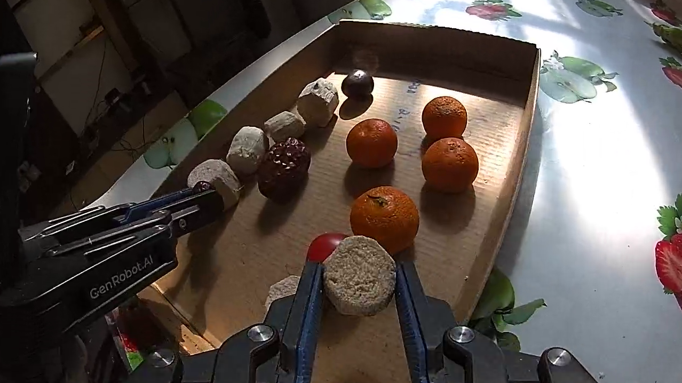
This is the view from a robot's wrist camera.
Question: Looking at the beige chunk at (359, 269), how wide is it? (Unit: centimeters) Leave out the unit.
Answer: 2.5

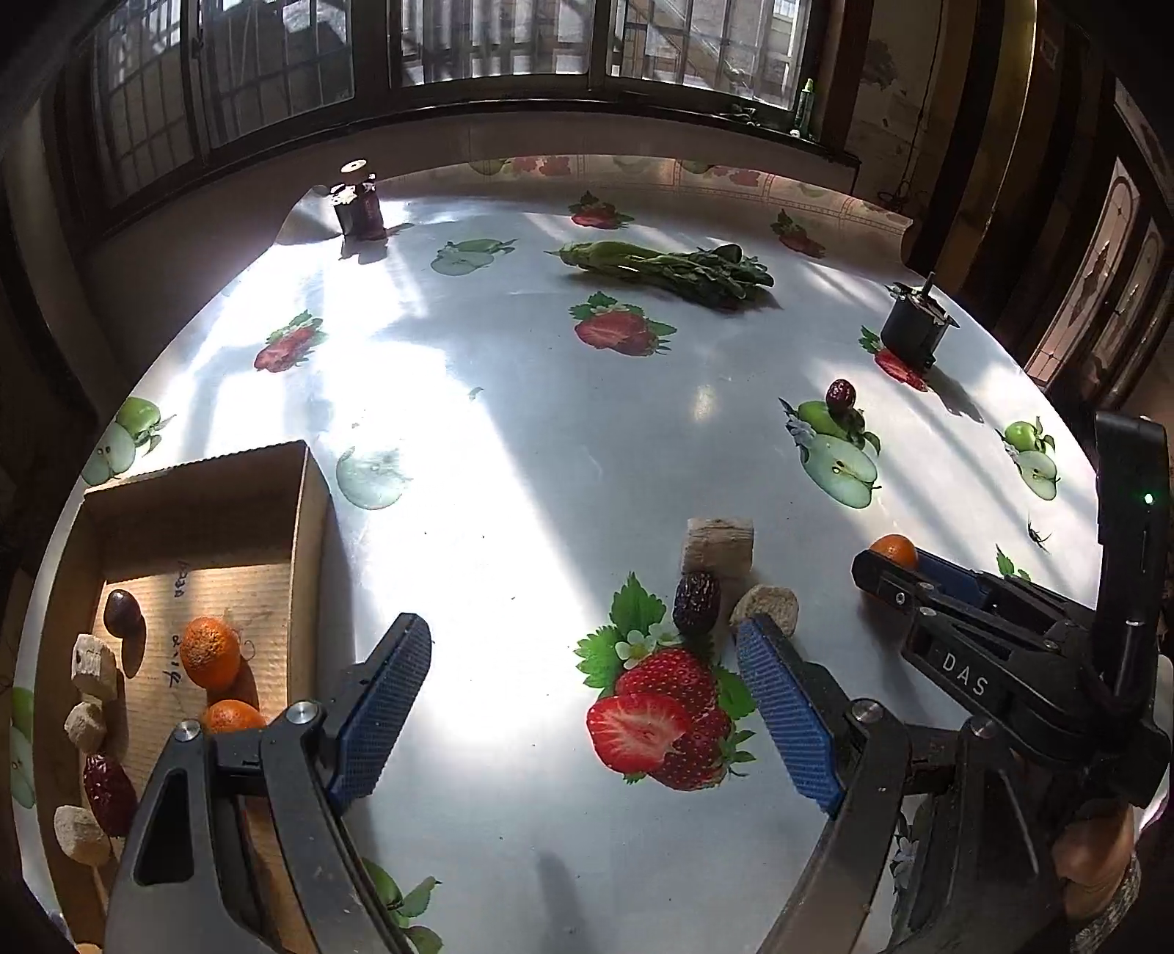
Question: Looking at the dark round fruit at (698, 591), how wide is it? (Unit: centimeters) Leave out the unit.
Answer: 1.9

